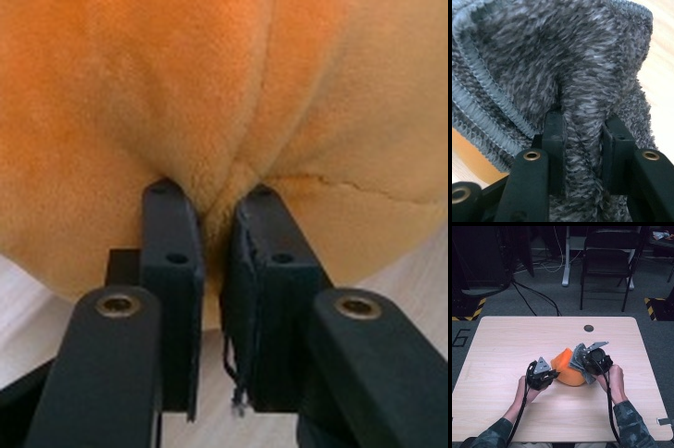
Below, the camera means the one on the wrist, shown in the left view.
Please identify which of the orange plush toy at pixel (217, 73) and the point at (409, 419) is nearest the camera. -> The point at (409, 419), it seems.
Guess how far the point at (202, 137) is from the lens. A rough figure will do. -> Roughly 9 centimeters from the viewpoint.
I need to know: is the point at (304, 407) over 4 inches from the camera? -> no
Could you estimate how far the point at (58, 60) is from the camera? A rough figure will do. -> 10 centimeters, roughly.
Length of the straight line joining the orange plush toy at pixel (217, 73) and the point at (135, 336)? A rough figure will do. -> About 5 centimeters.
